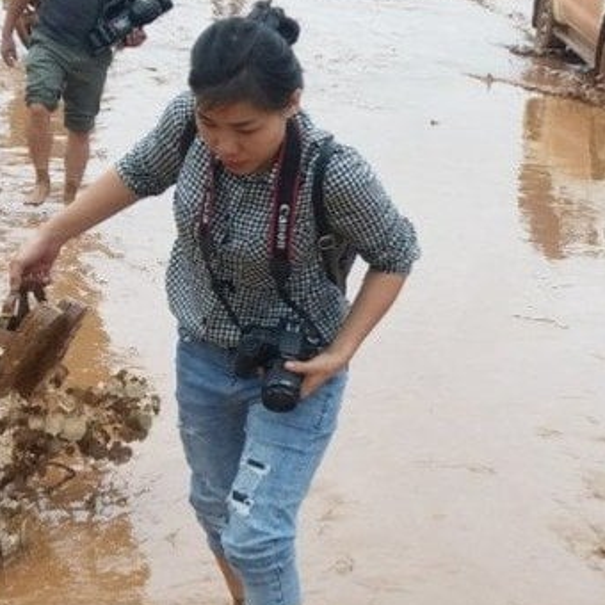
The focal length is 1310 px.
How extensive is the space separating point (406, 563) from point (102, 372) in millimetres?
1811

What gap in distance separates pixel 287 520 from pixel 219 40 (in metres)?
1.02

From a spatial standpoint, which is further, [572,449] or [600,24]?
[600,24]

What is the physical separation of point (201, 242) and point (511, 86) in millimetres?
9169

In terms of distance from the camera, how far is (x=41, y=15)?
666 cm

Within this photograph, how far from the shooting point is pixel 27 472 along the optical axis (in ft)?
12.9

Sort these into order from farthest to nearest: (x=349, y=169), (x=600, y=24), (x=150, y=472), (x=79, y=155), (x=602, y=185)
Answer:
(x=600, y=24) > (x=602, y=185) > (x=79, y=155) > (x=150, y=472) > (x=349, y=169)

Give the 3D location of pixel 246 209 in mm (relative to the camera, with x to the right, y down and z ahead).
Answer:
(-114, -190, 2658)

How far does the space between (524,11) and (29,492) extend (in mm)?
13720

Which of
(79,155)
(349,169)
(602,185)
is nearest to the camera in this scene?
(349,169)

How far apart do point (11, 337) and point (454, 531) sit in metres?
1.48

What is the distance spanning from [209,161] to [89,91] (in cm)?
426

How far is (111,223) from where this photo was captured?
23.2ft

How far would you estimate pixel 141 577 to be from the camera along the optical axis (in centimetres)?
372

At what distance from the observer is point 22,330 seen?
11.4 feet

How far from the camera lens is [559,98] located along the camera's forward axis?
36.1ft

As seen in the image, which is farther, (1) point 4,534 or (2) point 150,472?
(2) point 150,472

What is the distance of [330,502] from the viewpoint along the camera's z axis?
418 centimetres

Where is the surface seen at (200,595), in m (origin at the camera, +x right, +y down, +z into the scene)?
(-0.28, 0.81, 3.65)

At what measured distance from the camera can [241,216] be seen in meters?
2.66

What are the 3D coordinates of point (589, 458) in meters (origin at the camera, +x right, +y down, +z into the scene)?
(1.00, 0.54, 4.53)

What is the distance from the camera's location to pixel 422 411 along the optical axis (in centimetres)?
488

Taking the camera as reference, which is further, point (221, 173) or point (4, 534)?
point (4, 534)
